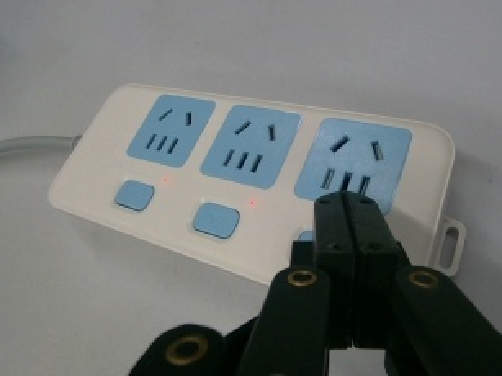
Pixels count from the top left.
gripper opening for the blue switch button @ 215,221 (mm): 11
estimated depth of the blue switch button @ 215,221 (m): 0.129
